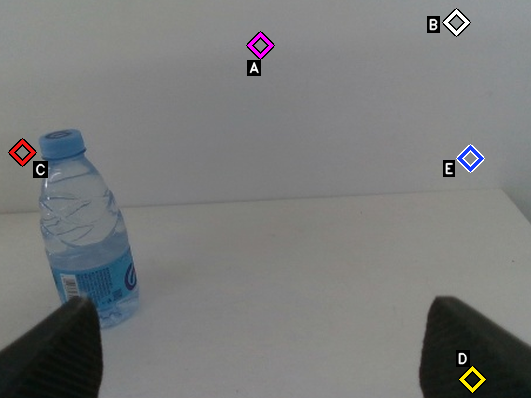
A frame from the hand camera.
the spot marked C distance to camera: 64 cm
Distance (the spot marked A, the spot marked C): 32 cm
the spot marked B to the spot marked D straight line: 53 cm
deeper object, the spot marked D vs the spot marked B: The spot marked B
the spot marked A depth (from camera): 57 cm
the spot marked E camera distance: 62 cm
